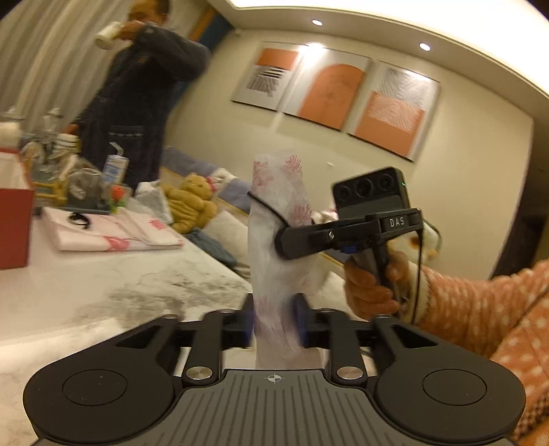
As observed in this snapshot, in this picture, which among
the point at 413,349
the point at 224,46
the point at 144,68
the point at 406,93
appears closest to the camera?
the point at 413,349

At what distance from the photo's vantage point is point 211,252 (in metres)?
1.278

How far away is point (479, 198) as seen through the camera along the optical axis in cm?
129.5

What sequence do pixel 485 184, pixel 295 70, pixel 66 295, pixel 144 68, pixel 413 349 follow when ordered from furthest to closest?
pixel 295 70 → pixel 485 184 → pixel 144 68 → pixel 66 295 → pixel 413 349

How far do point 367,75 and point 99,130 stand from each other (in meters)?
1.785

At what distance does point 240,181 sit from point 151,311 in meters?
1.555

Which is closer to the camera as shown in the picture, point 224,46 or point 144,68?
point 144,68

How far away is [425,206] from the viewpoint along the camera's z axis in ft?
4.772

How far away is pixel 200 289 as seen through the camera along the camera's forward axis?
413mm

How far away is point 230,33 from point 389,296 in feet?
9.486

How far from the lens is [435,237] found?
128.9 cm

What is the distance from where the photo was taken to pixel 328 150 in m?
1.707

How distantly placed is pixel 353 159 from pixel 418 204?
541 mm

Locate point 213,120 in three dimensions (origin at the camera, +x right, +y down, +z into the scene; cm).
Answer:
(-54.0, -104.6, 207.6)

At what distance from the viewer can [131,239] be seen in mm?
438

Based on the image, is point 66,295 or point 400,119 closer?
point 66,295

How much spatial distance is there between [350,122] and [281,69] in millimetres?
784

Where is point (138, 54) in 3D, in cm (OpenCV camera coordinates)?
(-48.7, -65.9, 64.6)

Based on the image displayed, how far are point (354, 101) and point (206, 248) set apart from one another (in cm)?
143.9

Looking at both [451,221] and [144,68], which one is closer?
[144,68]

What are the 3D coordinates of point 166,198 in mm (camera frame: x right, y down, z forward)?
(-731, -266, 1630)

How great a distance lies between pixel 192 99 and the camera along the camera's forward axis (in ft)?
7.152

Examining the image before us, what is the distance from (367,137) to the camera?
5.226 feet
